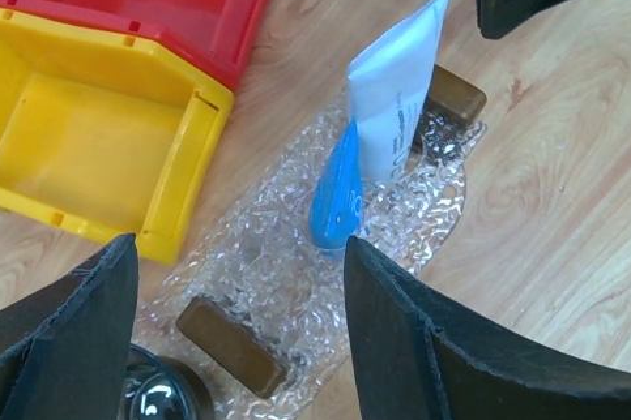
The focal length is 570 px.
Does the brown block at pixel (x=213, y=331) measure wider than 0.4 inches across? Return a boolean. True
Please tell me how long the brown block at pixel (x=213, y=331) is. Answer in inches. Maybe 2.3 inches.
